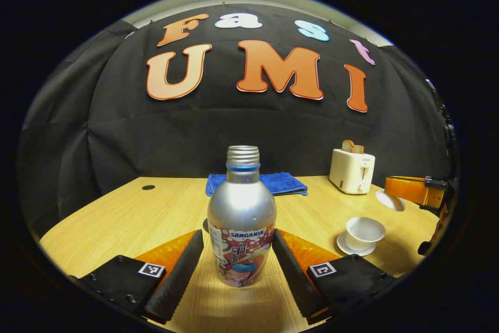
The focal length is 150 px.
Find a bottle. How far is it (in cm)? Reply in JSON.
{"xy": [242, 206], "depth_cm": 10.4}
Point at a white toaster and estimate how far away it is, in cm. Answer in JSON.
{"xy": [353, 165], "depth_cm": 40.1}
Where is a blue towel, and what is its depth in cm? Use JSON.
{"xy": [283, 184], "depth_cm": 49.4}
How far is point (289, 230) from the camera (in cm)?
25.9
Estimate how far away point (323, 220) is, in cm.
28.3
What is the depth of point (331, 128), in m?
0.561
